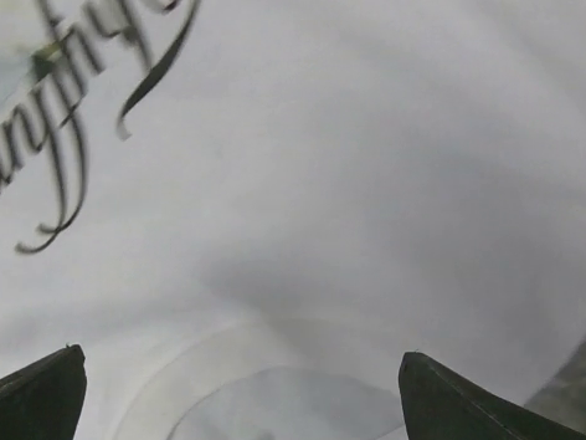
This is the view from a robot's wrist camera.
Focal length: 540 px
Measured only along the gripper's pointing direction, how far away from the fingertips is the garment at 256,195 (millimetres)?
74 millimetres.
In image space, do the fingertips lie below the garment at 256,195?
Yes.
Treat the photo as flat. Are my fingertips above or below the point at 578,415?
Above.
